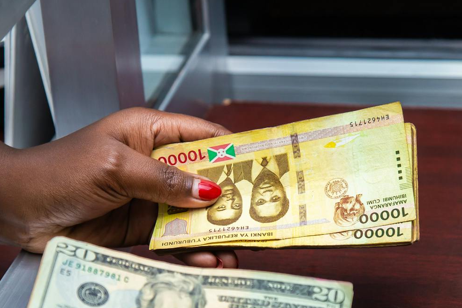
Query: Compare the 10000 burundian franc note @ (293, 180) with pixel (456, 175): which one is closer to the camera?
Result: 10000 burundian franc note @ (293, 180)
Query: The 10000 burundian franc note @ (293, 180) from the us twenty dollar bill @ (173, 305), distance, in cm? Digits only.
Result: 11.4
Query: How far apart, point to point, are pixel (127, 265) and pixel (188, 146), in cm? Digits only.
Result: 10.0
